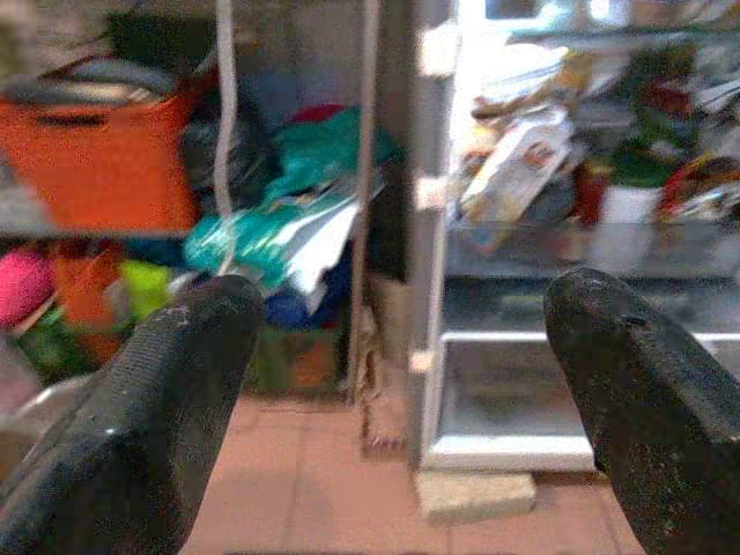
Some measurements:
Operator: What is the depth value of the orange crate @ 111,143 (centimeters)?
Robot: Estimated at 62.5 cm.
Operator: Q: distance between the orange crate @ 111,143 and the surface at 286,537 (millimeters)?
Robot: Somewhere around 672 mm.
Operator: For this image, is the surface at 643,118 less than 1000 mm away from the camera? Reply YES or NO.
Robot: YES
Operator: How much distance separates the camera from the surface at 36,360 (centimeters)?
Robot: It's about 89.1 cm away.
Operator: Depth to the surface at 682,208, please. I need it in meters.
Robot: Depth: 0.630 m.
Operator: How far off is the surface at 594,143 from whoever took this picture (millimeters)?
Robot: Roughly 642 mm.
